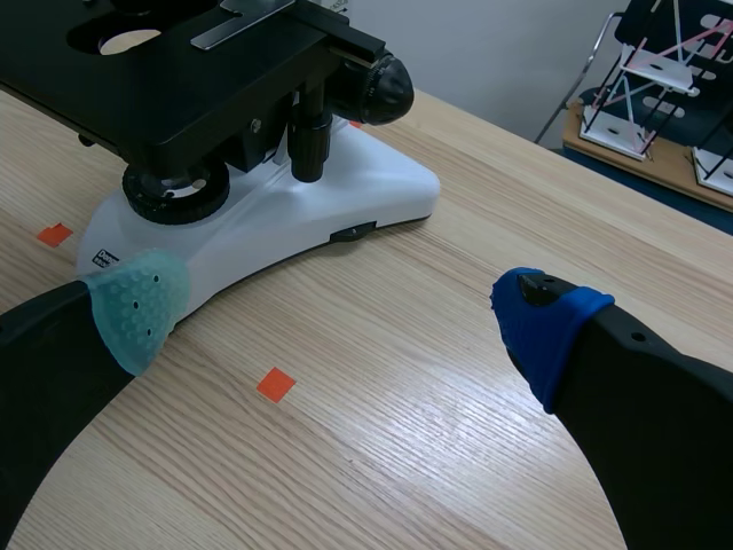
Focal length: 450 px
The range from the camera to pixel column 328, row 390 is 0.31 m.
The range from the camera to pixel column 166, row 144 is 0.16 m.
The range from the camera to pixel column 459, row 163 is 0.46 m.
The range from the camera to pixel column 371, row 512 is 0.28 m.
